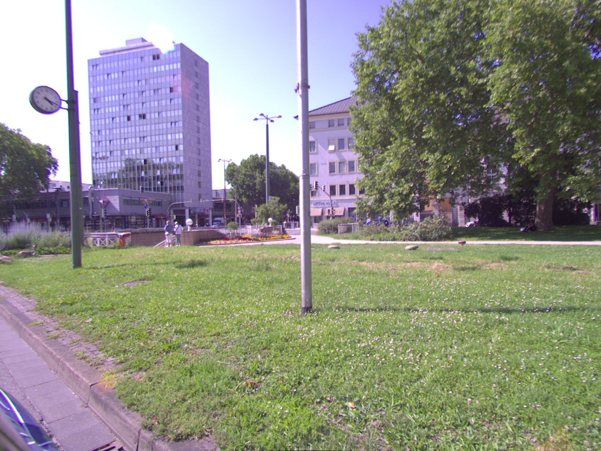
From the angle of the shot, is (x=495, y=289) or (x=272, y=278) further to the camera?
(x=272, y=278)

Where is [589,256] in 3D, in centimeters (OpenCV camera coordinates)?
(808, 83, 1023)

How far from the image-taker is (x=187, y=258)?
11.2 metres

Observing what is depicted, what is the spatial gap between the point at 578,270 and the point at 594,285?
1.61 meters

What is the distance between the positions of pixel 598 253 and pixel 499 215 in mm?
24020

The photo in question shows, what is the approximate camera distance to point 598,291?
5443 millimetres

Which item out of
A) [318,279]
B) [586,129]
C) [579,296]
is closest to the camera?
[579,296]

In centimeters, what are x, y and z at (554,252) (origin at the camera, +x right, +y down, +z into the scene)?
(815, 85, 1174)

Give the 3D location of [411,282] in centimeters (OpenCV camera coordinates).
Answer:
(199, 98, 663)

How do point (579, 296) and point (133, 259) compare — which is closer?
point (579, 296)

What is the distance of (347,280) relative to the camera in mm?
6948

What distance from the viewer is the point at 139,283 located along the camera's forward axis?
8282 mm

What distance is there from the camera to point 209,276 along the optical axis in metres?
7.96

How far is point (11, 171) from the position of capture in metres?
77.8

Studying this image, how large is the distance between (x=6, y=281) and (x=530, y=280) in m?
12.1

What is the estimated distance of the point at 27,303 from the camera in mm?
6922

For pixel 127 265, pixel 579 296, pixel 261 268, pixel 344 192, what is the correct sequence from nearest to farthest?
1. pixel 579 296
2. pixel 261 268
3. pixel 127 265
4. pixel 344 192

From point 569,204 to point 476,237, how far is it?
15167mm

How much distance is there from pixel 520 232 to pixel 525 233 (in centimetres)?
128

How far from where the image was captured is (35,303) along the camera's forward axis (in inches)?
269

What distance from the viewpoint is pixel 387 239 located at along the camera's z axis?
24.0m

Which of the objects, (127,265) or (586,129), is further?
(586,129)

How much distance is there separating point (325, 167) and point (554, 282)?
56693 millimetres
